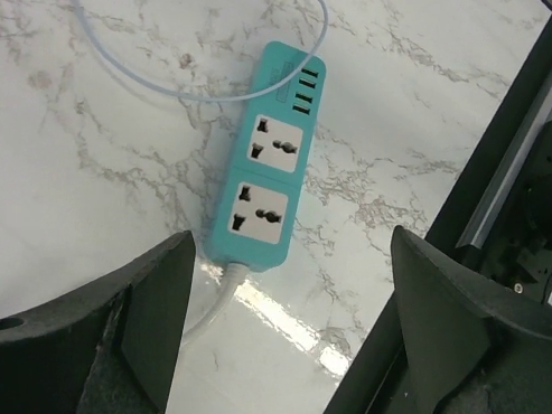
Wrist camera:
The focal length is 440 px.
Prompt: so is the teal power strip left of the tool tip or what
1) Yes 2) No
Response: 1)

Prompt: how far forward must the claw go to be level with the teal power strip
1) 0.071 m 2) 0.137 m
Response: 1)

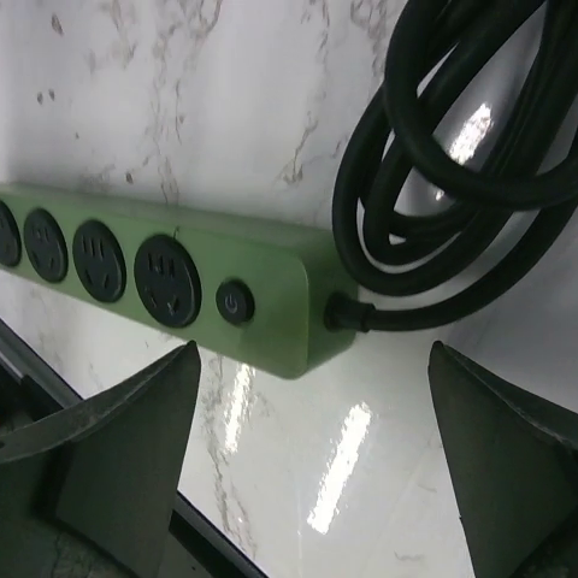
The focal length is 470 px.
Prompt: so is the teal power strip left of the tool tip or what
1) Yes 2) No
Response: 1)

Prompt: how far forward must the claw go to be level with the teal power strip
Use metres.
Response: 0.021 m

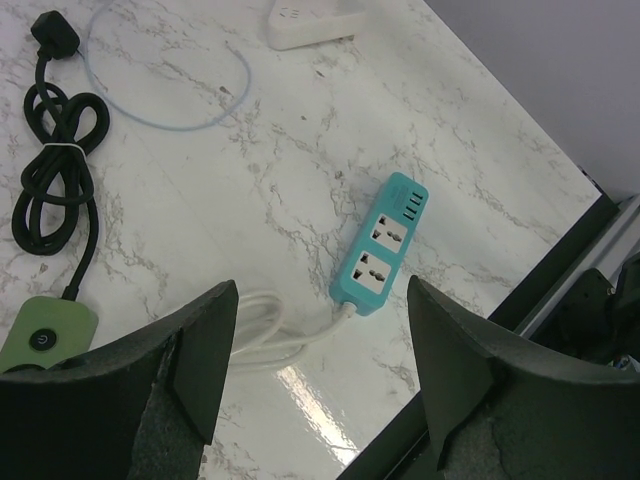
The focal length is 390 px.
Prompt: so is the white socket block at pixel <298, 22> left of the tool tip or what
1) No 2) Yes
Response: 2)

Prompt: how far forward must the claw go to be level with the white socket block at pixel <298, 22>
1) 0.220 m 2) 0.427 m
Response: 2)

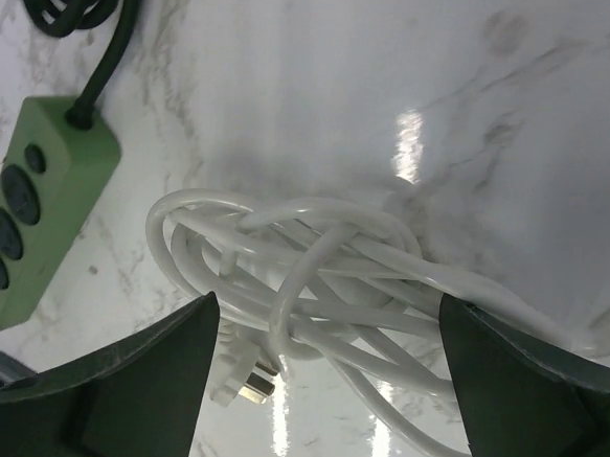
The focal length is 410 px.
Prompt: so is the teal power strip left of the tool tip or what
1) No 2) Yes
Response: 2)

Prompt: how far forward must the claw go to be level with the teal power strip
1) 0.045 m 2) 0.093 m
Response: 2)

